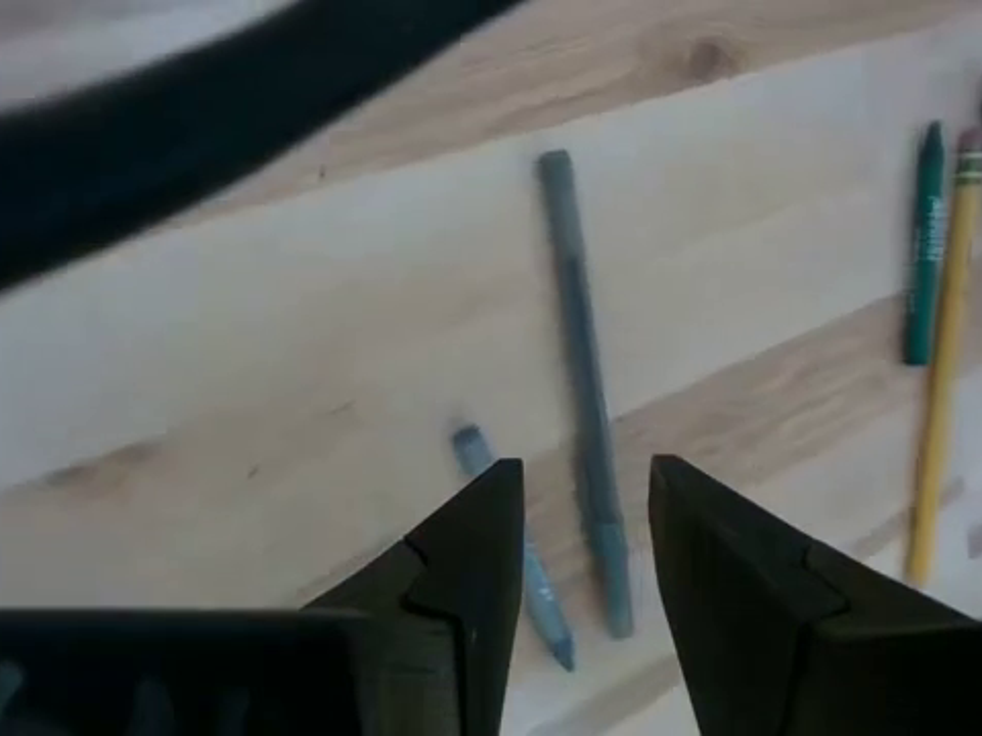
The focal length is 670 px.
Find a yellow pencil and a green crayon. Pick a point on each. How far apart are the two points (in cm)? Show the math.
Yellow pencil: at (942, 369), depth: about 25.8 cm
Green crayon: at (929, 234), depth: about 23.7 cm
Gap across the image: about 5.2 cm
Depth gap = 25.8 - 23.7 = 2.1 cm
Straight-line distance = sqrt(gap across the image^2 + depth gap^2) = sqrt(5.2^2 + 2.1^2) = 5.6 cm
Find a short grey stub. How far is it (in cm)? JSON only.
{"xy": [549, 622], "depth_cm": 20.5}
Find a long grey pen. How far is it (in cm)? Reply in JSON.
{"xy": [579, 369], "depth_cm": 19.6}
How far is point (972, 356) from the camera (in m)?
0.267
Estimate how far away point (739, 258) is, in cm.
21.3
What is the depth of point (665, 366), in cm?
20.9
